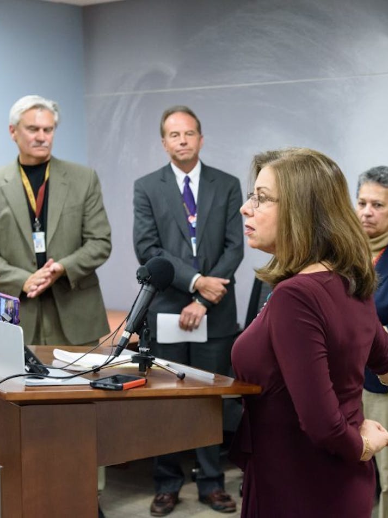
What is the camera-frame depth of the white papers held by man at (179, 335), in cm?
444.9
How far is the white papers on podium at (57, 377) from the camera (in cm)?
206.2
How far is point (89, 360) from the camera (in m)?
2.416
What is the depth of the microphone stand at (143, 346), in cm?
225.4
